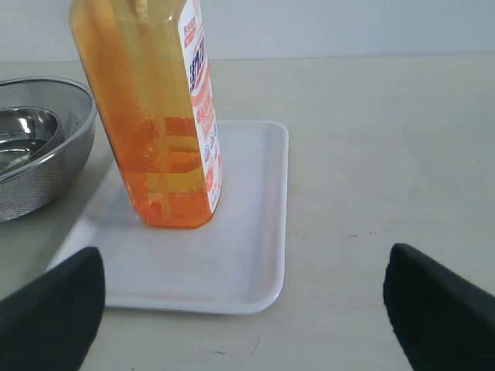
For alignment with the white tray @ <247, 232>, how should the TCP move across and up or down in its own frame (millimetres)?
5 mm right and 107 mm down.
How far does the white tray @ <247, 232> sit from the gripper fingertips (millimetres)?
235 mm.
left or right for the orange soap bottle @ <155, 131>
Left.
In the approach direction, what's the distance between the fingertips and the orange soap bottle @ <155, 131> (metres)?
0.19 m.
